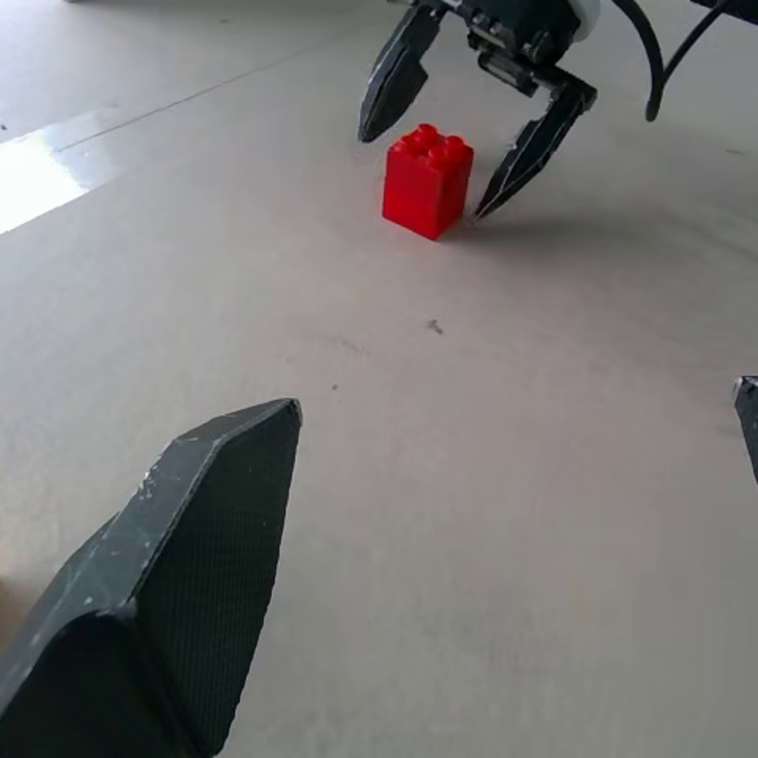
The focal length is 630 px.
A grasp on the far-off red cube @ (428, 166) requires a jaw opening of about 3.8 centimetres.
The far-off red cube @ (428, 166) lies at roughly 27.4 centimetres from the camera.
